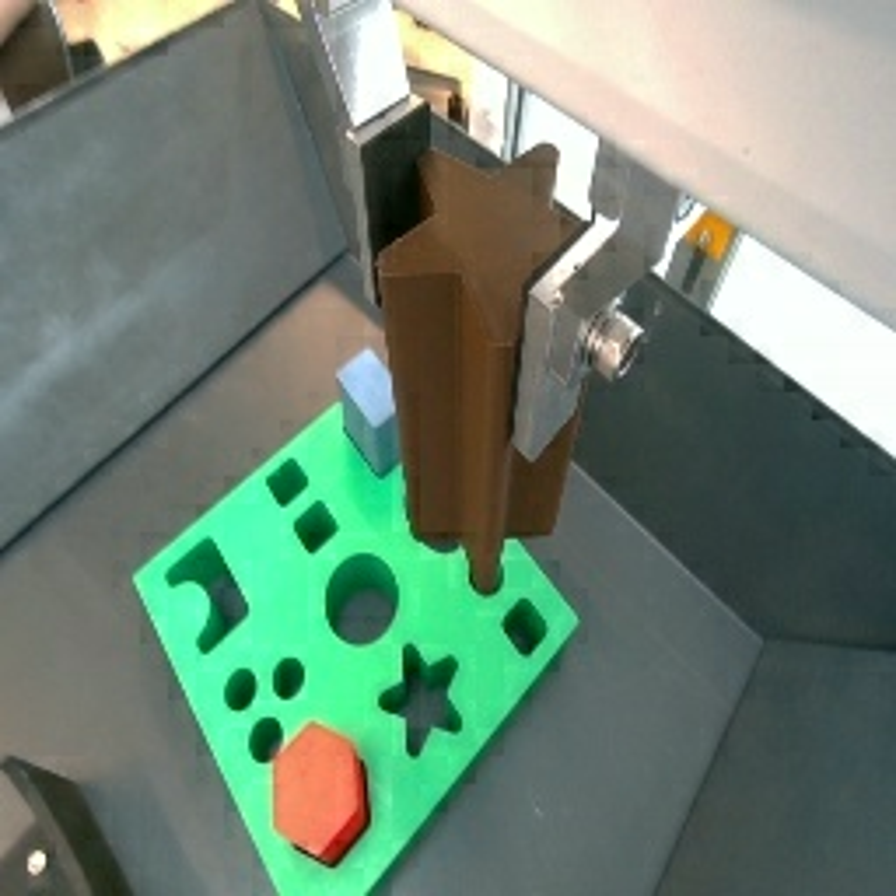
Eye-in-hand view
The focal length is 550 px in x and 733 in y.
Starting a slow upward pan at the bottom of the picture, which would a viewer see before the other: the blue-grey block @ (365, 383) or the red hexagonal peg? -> The red hexagonal peg.
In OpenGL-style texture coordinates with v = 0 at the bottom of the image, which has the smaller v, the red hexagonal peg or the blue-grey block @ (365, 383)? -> The red hexagonal peg.
